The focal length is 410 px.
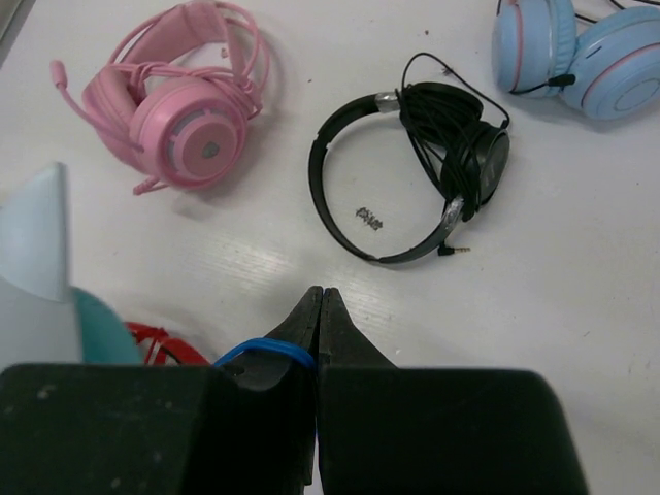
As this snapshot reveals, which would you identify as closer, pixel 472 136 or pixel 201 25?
pixel 472 136

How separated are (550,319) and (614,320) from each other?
0.048 m

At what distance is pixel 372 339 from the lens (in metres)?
0.358

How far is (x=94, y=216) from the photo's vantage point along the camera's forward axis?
17.74 inches

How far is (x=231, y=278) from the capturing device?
0.399 meters

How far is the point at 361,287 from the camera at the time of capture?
0.370 m

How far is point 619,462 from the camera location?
11.83 inches

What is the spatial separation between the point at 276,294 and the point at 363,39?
0.281 metres

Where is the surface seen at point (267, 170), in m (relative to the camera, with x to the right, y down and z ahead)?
(-0.074, -0.076, 0.417)

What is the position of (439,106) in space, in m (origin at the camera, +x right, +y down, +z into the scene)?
(0.081, -0.110, 0.323)

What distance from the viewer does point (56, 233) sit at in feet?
0.479

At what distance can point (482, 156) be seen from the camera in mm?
306

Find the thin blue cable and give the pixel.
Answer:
[270, 343]

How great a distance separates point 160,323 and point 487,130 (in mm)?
352

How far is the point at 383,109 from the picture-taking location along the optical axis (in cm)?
36.6

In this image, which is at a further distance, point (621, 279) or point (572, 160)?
point (572, 160)

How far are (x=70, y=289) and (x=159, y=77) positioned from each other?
0.340 metres
